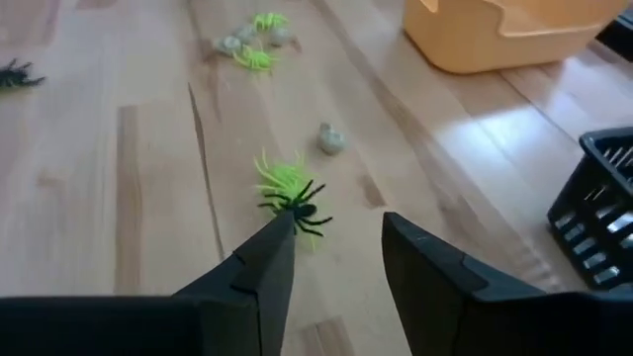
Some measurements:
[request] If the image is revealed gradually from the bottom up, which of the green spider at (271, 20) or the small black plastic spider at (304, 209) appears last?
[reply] the green spider
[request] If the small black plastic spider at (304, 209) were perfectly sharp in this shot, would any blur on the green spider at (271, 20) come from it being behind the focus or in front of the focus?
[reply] behind the focus
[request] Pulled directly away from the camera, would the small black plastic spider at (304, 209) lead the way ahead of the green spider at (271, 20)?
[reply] no
